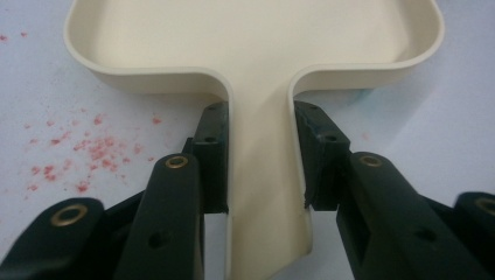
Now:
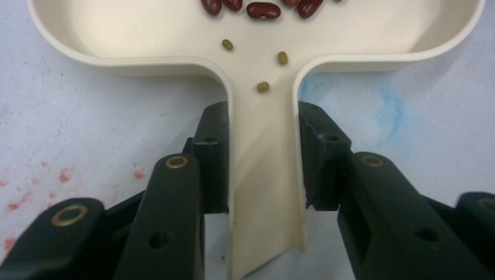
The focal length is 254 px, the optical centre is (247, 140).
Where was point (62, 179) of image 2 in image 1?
[95, 123]
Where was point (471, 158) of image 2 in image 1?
[423, 117]
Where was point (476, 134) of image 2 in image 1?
[427, 99]
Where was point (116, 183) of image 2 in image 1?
[137, 128]
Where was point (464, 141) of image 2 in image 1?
[417, 104]
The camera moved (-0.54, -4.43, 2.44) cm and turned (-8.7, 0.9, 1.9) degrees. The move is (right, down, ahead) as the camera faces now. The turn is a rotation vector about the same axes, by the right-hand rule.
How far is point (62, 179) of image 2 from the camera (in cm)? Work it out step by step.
Same point in image 1: (95, 123)
Lens distortion: small
Without the rotation = (95, 123) rotated by (8.7, -0.9, -1.9) degrees = (85, 89)
Disparity in y = 89 - 179 = -90 px
Pixels from centre = 89 - 140 = -51 px
Depth = (focal length * move down - pixels from centre * move ahead) / disparity = (254 * (-4.43) - (-51) * 2.44) / (-90) = (-1125.22 - (-124.44)) / (-90) = -1000.78 / (-90) = 11.1 cm
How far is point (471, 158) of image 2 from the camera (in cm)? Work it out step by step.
Same point in image 1: (423, 117)
Lens distortion: small
Without the rotation = (423, 117) rotated by (8.7, -0.9, -1.9) degrees = (420, 72)
Disparity in y = 72 - 158 = -86 px
Pixels from centre = 72 - 140 = -68 px
Depth = (focal length * move down - pixels from centre * move ahead) / disparity = (254 * (-4.43) - (-68) * 2.44) / (-86) = (-1125.22 - (-165.92)) / (-86) = -959.3 / (-86) = 11.2 cm
